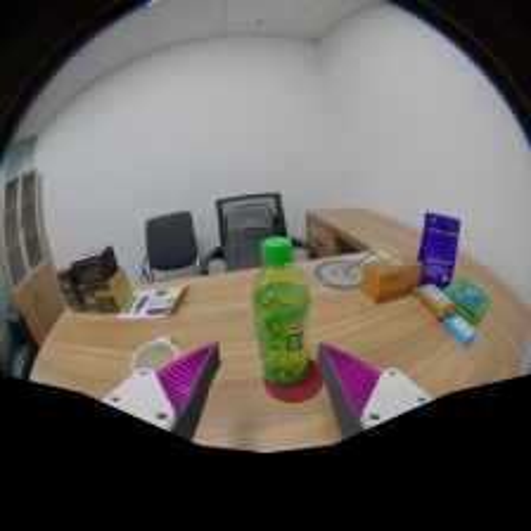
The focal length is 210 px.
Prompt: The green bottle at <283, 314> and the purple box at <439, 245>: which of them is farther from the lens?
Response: the purple box

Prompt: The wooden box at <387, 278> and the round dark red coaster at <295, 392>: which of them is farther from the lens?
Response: the wooden box

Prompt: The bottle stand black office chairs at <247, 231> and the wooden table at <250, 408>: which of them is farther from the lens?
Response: the bottle stand black office chairs

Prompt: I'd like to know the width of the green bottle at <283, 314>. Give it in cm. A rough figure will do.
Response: approximately 5 cm

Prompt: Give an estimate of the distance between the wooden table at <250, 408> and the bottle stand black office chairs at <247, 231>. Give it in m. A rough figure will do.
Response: approximately 1.01 m

